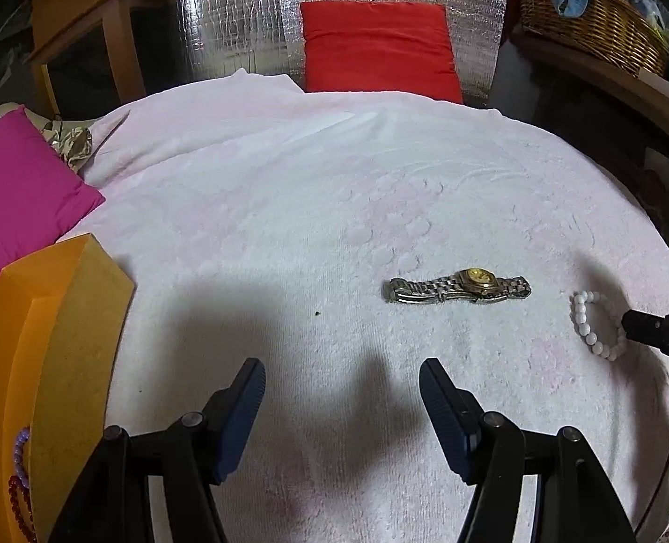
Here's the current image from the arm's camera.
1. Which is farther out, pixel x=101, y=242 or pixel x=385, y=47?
pixel x=385, y=47
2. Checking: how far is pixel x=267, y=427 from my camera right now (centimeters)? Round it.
14
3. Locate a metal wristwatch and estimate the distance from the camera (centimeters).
x=458, y=286, 18 centimeters
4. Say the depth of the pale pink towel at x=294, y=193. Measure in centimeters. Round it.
27
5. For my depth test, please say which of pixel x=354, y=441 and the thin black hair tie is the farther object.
not in this picture
